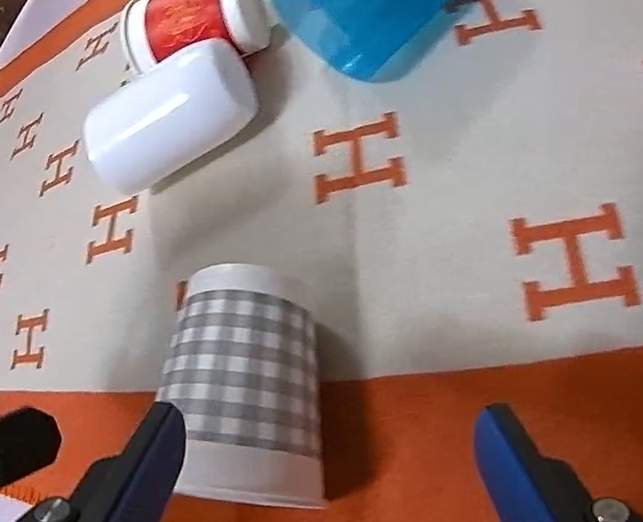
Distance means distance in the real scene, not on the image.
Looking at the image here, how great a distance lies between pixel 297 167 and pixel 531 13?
151 millimetres

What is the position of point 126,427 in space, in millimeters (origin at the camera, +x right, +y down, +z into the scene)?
(-107, 90, 250)

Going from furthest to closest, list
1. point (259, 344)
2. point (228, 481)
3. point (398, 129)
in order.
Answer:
point (398, 129) > point (259, 344) > point (228, 481)

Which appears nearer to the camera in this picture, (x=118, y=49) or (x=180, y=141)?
(x=180, y=141)

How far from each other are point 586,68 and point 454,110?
0.07 meters

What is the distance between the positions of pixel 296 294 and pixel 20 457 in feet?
0.38

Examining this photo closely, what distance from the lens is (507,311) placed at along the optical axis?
0.604ft

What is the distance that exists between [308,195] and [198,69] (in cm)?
8.9

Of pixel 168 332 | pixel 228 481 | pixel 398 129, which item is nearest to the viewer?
pixel 228 481

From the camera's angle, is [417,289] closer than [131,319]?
Yes

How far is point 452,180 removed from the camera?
21.4 cm

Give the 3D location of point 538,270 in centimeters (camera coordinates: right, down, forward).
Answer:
(8.5, 0.3, 18.4)

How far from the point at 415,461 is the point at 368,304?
0.07 metres

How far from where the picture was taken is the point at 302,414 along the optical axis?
16.9cm

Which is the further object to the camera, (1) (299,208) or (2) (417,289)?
(1) (299,208)

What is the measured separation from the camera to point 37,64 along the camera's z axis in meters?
0.51

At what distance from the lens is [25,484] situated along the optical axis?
275mm

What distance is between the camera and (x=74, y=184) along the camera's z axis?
1.167 feet

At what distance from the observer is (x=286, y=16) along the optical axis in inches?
9.99

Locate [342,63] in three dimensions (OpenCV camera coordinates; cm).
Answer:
(1.1, -10.7, 25.8)

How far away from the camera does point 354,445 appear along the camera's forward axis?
0.632 ft

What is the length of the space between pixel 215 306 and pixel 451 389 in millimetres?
94

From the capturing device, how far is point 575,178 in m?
0.19
